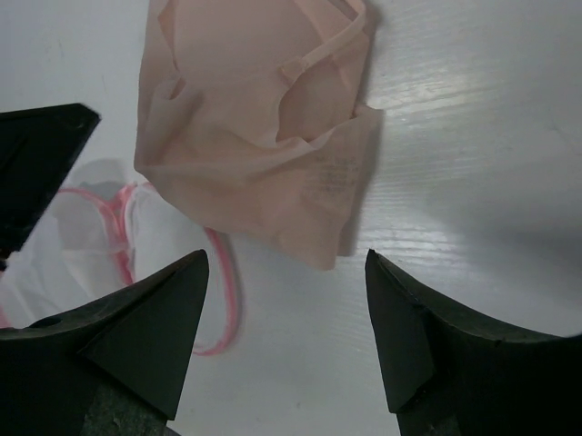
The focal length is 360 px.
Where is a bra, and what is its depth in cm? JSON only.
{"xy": [255, 145], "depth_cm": 17.7}
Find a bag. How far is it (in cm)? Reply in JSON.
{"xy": [86, 246], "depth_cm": 34.2}
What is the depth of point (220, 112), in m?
0.18
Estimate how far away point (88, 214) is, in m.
0.34
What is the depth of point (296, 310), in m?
0.24
